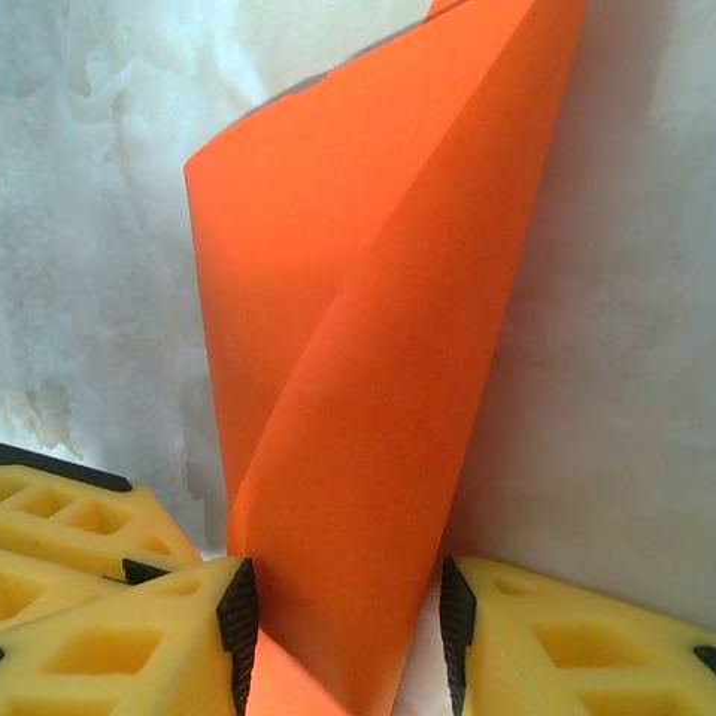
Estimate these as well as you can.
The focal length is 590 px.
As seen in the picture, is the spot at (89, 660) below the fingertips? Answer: Yes.
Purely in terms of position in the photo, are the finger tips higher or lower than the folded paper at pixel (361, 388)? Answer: The finger tips are lower in the photo.
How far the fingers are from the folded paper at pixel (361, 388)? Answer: Around 0.040 meters, I'd say.
